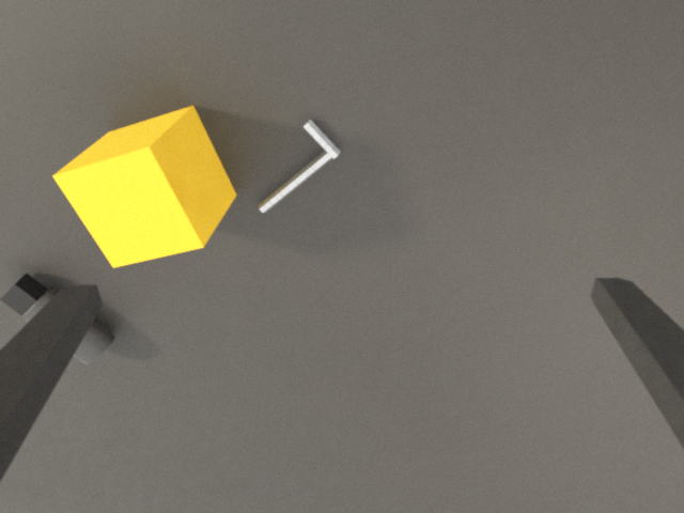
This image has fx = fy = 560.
**Question:** Is the block near [150, 188] more distant from the camera than 3 inches? Answer yes or no.
**Answer:** Yes

**Question:** Which one is more distant from the lens: point [196, 88] or the plug near [36, 297]?
**Answer:** The plug near [36, 297]

**Question:** I wonder if point [498, 490] is further away from the camera than the hex key near [307, 170]. Answer yes or no.
**Answer:** Yes

**Question:** Which of these is closer to the viewer: point [137, 296] or point [679, 39]?
**Answer:** Point [679, 39]

**Question:** What's the distance to point [213, 289] from the camera position, in inches?
**Answer:** 9.0 inches

**Question:** From where this photo was taken, how far away is point [473, 294], in inches?
**Answer:** 8.3 inches

